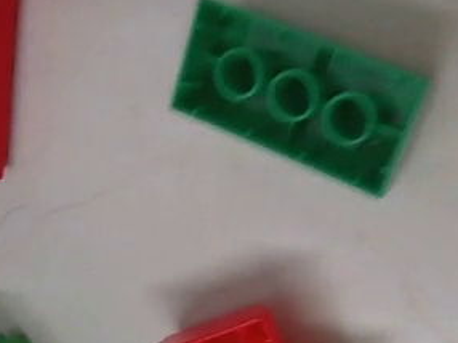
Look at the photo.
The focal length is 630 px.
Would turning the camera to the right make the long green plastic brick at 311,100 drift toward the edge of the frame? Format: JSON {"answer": "no"}
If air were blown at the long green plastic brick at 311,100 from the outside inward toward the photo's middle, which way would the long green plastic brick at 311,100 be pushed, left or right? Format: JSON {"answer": "left"}
